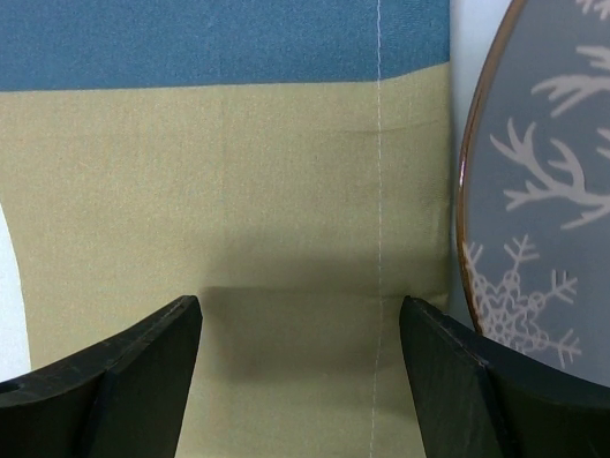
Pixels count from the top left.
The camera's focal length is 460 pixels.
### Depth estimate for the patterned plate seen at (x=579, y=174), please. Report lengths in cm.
Estimated at 12.6 cm.

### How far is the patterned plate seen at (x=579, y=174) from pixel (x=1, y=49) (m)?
They're about 0.186 m apart.

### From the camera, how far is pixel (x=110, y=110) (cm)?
I'd say 15.1 cm.

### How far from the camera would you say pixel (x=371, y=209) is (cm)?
Roughly 14.4 cm.

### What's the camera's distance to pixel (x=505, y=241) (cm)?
It's roughly 12.6 cm from the lens.

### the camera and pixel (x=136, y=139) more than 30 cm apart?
nope

